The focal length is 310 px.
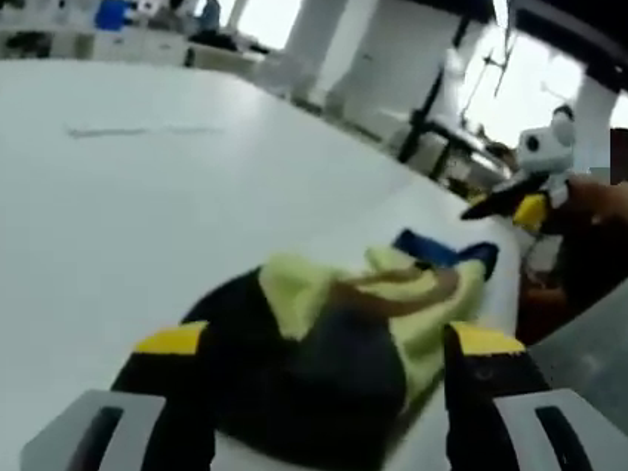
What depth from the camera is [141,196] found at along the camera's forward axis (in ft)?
0.946

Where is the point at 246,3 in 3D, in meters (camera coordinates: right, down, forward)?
(-1.308, -4.194, 4.536)

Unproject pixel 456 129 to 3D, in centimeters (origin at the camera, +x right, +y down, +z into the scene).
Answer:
(44.6, -32.1, 86.7)

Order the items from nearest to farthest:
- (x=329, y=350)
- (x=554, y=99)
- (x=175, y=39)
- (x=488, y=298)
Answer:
(x=329, y=350) < (x=488, y=298) < (x=175, y=39) < (x=554, y=99)

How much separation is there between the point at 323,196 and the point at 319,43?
411.2 cm

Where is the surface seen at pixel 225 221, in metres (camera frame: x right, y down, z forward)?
(-0.090, -0.013, 0.312)

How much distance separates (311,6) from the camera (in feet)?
11.872

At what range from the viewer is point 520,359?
0.079 metres

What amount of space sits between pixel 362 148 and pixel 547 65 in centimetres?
438.6

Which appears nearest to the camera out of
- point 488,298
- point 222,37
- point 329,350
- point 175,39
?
point 329,350

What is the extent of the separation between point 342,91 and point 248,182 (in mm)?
4497

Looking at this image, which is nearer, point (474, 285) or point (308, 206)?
point (474, 285)

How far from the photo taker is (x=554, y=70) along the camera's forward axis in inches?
117.49

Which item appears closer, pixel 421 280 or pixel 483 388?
pixel 483 388

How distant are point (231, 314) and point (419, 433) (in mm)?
154

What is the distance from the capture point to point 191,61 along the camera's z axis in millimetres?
2174

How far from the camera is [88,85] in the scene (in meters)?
0.488

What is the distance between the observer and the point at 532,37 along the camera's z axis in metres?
2.995

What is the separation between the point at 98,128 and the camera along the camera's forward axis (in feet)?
1.183

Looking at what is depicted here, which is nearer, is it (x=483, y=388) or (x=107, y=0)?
(x=483, y=388)

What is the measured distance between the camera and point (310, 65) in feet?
12.521

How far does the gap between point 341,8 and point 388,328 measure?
4450mm

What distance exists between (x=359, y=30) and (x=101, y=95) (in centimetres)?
439.7
